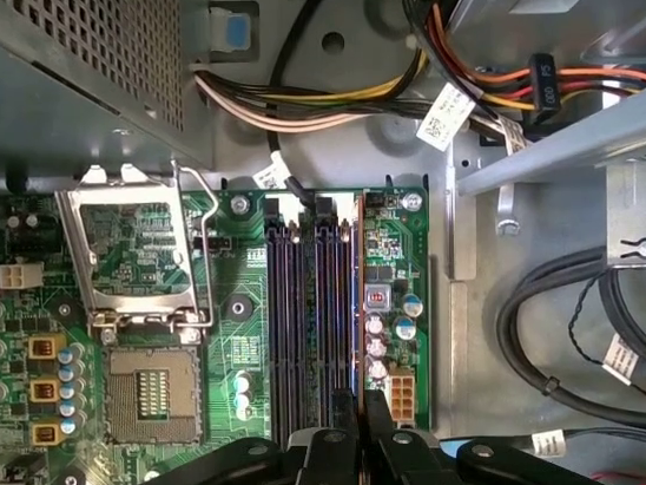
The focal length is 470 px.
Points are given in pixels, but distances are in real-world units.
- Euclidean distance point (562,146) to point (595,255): 4 inches
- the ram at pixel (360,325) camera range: 7 inches
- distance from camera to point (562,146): 4 inches
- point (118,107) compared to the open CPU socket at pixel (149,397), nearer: Point (118,107)
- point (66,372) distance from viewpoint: 8 inches
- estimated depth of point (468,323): 8 inches
